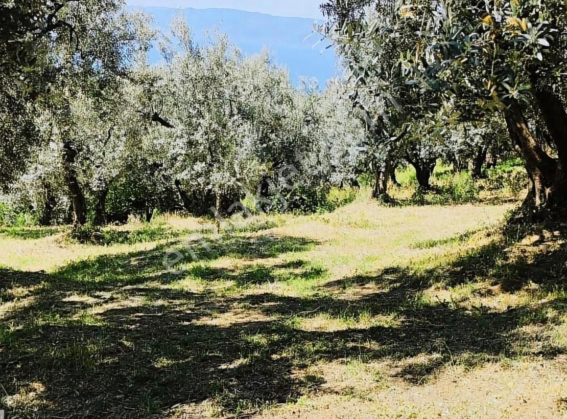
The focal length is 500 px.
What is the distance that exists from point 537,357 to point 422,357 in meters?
1.25

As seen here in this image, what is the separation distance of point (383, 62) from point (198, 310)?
6.10 metres

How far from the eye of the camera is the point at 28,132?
12.0 meters

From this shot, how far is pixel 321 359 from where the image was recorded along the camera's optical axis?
608cm

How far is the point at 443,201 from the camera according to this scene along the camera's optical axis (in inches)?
894

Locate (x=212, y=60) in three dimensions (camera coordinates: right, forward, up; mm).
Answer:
(-2879, 20330, 6059)

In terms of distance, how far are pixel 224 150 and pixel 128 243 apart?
186 inches

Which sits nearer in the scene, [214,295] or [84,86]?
[214,295]

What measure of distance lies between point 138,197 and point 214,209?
1349 centimetres

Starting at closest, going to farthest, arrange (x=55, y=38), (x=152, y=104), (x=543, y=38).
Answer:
(x=543, y=38) → (x=55, y=38) → (x=152, y=104)

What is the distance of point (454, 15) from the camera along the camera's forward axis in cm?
374

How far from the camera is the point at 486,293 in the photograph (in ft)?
28.6

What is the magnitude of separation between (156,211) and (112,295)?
19907 mm

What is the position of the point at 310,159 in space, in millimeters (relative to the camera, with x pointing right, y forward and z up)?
(1600, 29842, 2990)

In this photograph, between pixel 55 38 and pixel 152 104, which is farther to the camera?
pixel 152 104

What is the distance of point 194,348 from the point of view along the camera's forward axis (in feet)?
22.4

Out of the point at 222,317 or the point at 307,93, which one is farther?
the point at 307,93

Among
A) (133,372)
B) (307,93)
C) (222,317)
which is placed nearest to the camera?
(133,372)

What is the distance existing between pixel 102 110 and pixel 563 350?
15.2 meters

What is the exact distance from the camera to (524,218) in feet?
37.2

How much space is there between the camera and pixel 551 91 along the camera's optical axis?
987 centimetres

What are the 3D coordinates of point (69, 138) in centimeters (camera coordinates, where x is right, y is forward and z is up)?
(-767, 1807, 256)

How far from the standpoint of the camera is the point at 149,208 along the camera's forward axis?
33.8m
